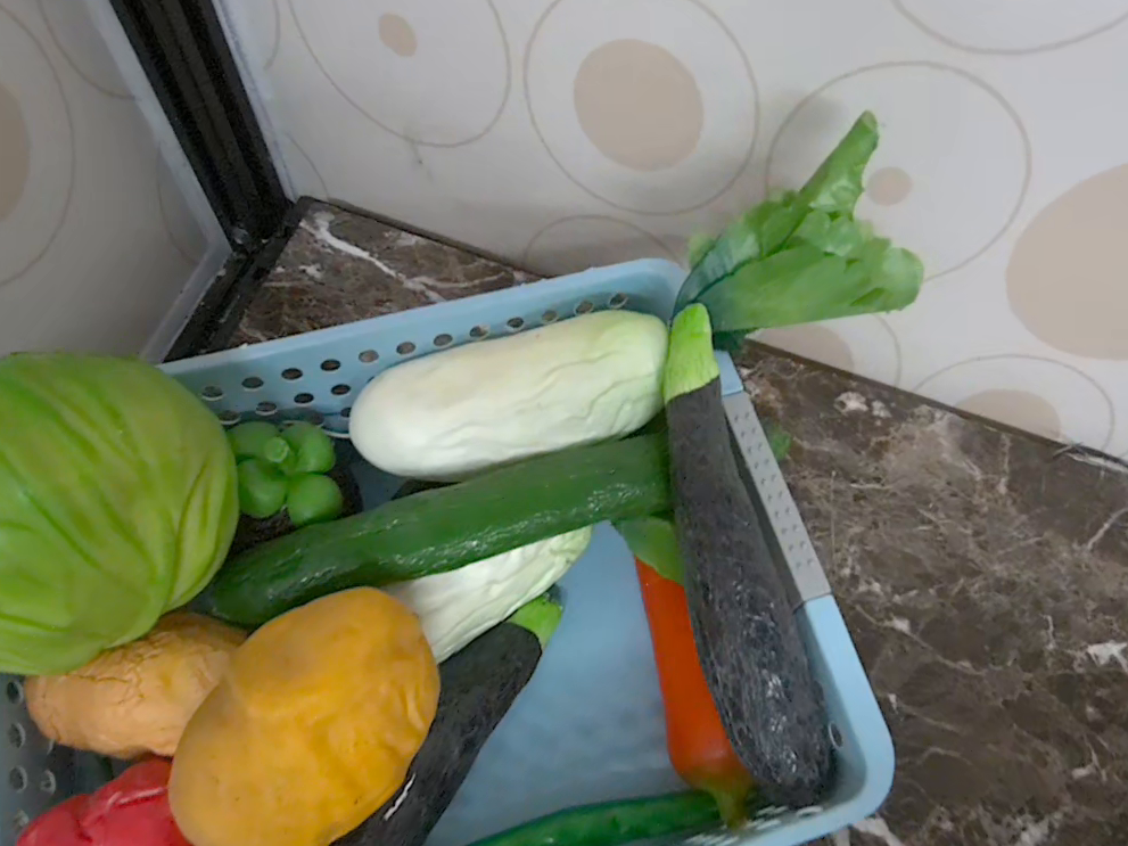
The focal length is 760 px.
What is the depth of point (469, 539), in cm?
27.4
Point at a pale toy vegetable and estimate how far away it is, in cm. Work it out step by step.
Location: (469, 409)
Endpoints: (352, 440), (663, 359)
Size in the image = sqrt((663 - 352)**2 + (440 - 359)**2) = 321 px
Physical size ~ 12.2 cm
Distance = focal length * physical size / size in the image = 760 * 12.2 / 321 = 28.9 cm
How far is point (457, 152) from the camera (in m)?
0.38
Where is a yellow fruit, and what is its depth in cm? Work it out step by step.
Location: (302, 741)
Endpoints: (227, 677), (394, 792)
Size in the image = sqrt((394 - 227)**2 + (792 - 677)**2) = 203 px
Physical size ~ 6.0 cm
Distance = focal length * physical size / size in the image = 760 * 6.0 / 203 = 22.5 cm
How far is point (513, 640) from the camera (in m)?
0.32
